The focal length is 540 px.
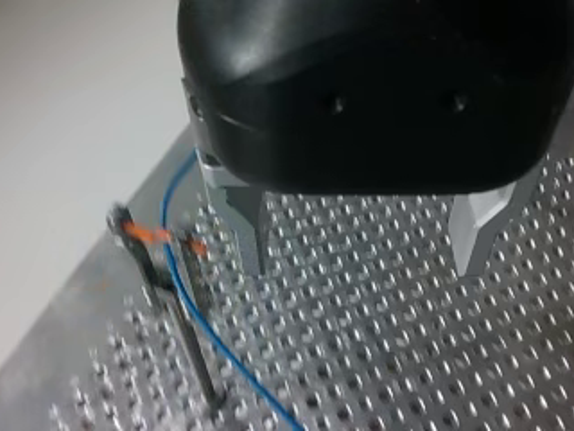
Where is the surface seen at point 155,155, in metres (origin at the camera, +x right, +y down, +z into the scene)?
(-0.112, -0.051, 0.476)

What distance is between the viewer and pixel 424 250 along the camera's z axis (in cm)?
40.0

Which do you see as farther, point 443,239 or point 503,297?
point 443,239

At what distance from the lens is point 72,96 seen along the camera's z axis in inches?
21.15

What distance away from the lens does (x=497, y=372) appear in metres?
0.34

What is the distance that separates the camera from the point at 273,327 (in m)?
0.36

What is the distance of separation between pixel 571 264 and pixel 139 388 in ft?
1.02

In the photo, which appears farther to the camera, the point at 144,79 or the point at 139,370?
the point at 144,79

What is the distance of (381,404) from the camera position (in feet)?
1.07

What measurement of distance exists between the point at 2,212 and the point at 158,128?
0.470ft

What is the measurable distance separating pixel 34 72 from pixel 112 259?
270 mm

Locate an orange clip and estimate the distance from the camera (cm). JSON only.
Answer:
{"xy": [146, 236], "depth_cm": 21.4}

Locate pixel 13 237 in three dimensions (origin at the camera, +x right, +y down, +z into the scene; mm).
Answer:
(-205, 17, 425)

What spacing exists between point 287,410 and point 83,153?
0.29 metres

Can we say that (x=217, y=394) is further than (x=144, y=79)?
No

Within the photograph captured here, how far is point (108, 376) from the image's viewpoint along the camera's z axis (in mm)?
346

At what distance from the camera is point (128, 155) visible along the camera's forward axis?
478 mm

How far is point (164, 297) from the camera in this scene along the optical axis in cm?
24.7
